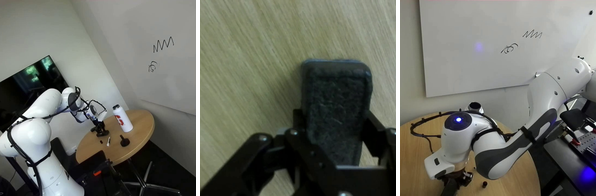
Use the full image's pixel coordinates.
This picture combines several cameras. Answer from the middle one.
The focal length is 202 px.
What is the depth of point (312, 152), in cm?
9.7
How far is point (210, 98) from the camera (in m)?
0.172
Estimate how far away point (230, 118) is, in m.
0.179
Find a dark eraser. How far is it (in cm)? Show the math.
Location: (339, 106)
Edge pixels: (302, 112), (368, 112)
Size in the image = 368 - 302 = 66 px
True size ≈ 4.7 cm
Distance = focal length × true size / size in the image = 202 × 4.7 / 66 = 14.4 cm
